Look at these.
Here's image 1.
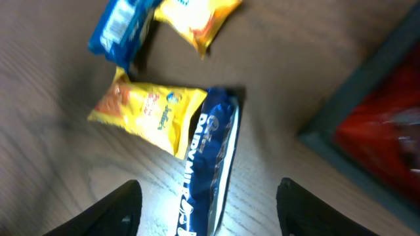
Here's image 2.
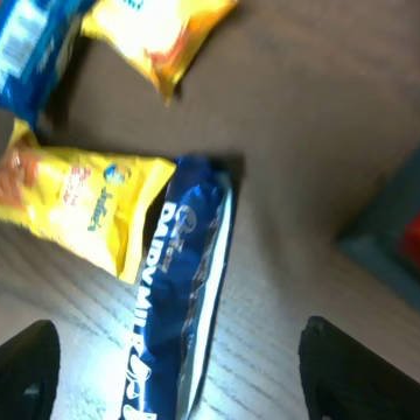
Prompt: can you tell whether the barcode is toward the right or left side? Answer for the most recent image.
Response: left

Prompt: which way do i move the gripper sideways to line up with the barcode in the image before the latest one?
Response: left

